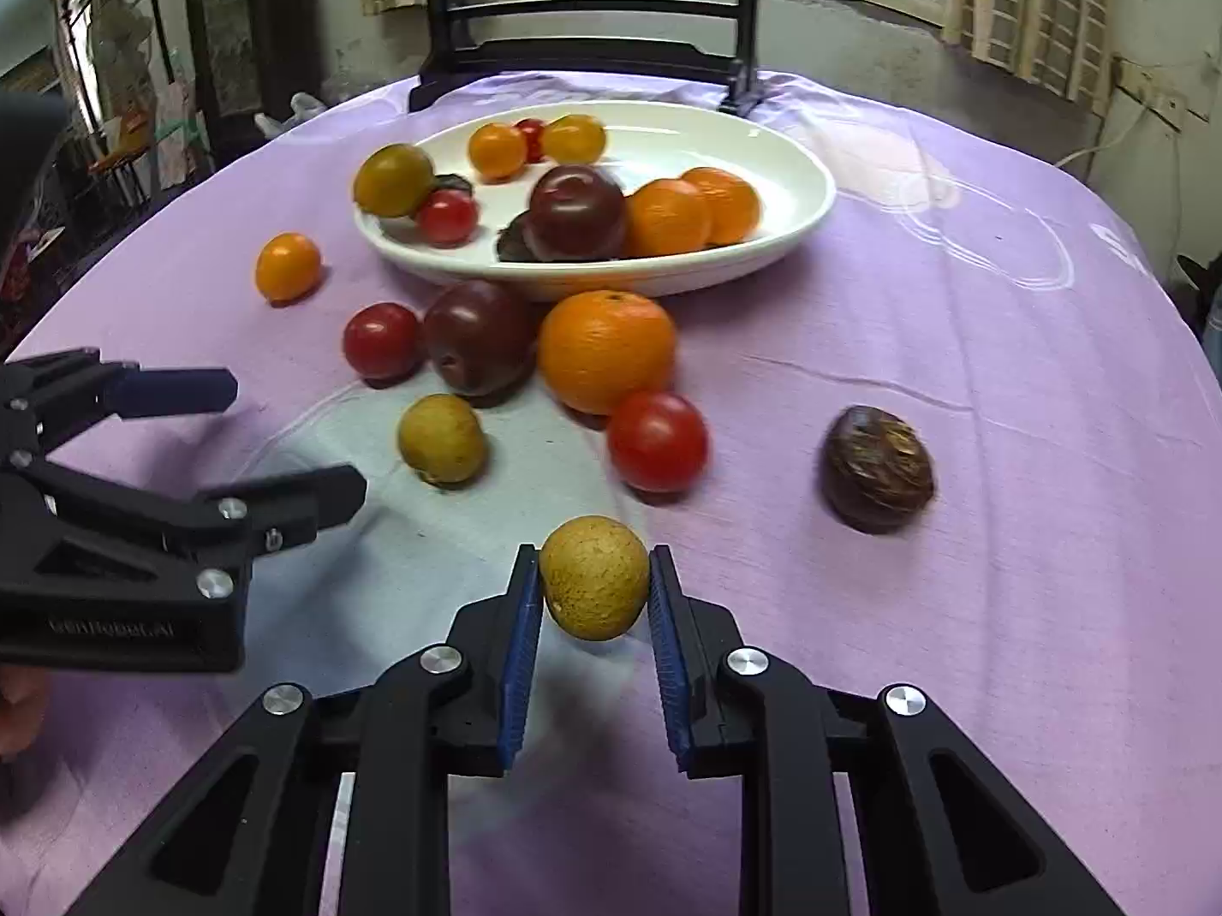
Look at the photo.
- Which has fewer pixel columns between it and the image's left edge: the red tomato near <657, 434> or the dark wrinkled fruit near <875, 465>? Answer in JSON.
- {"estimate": "the red tomato"}
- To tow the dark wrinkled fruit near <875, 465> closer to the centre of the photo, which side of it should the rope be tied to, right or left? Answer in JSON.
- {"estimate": "left"}
